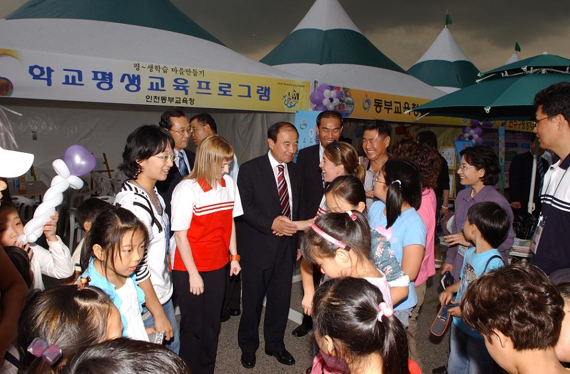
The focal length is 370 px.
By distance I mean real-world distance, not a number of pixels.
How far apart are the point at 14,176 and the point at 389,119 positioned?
656 cm

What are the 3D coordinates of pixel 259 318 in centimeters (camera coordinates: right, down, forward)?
(-21, 109, 303)

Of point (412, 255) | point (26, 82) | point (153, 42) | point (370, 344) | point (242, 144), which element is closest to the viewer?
point (370, 344)

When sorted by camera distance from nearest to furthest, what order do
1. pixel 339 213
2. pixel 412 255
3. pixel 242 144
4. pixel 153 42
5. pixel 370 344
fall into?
1. pixel 370 344
2. pixel 339 213
3. pixel 412 255
4. pixel 153 42
5. pixel 242 144

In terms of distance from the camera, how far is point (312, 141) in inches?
221

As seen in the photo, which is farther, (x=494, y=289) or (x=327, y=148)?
(x=327, y=148)

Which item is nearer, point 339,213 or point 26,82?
point 339,213

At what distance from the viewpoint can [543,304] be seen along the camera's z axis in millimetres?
1294

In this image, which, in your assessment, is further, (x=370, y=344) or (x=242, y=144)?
(x=242, y=144)

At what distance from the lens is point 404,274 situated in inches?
73.5

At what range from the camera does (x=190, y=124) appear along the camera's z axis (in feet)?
12.0

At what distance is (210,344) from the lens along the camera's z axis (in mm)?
2574

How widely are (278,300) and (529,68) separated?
3.46m

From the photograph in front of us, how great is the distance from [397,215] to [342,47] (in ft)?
23.2

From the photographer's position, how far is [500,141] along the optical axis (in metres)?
9.06

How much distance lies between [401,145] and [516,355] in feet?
8.06

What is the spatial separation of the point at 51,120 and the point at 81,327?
812 cm

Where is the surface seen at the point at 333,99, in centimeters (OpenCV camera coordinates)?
(79, -140, 587)

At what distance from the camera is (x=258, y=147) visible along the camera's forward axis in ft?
26.4

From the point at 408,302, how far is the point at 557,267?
0.92 metres

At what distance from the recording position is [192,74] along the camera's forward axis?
4805 mm

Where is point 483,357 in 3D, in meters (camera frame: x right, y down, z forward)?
(1.15, 0.99, 2.13)

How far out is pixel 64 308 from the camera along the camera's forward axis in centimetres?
120
